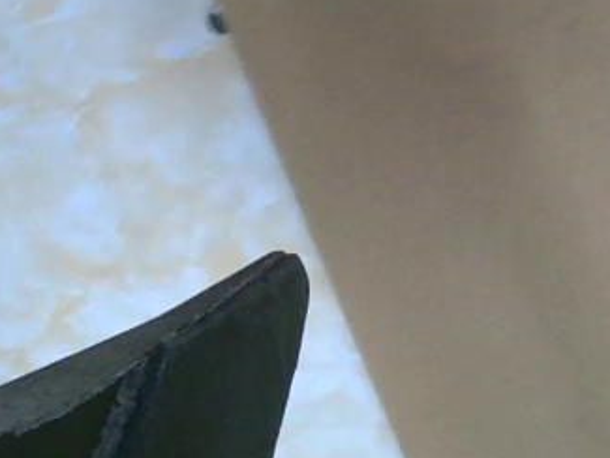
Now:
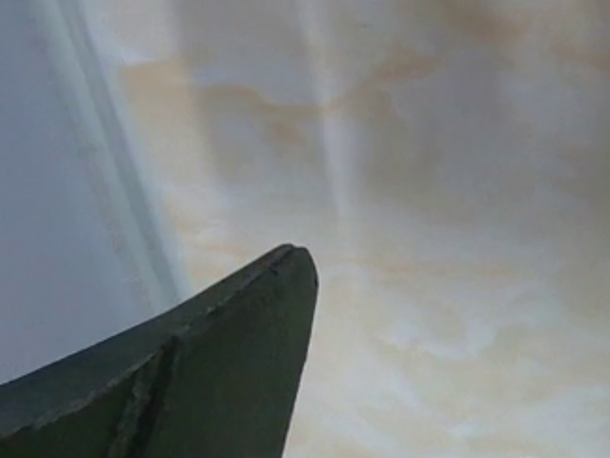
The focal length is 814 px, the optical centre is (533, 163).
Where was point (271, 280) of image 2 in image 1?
on the gripper
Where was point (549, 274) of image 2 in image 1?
hidden
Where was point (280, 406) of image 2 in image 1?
on the gripper
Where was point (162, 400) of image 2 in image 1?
on the gripper
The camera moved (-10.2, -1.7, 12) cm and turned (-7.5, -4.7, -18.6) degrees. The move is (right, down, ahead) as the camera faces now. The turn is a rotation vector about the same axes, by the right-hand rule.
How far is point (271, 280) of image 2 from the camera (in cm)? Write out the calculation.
Same point in image 1: it moves with the camera, so can't triangulate
Depth by eye ≈ 12.5 cm
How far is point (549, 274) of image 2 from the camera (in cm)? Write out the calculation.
Same point in image 1: hidden, so can't triangulate
Depth by eye ≈ 16.1 cm
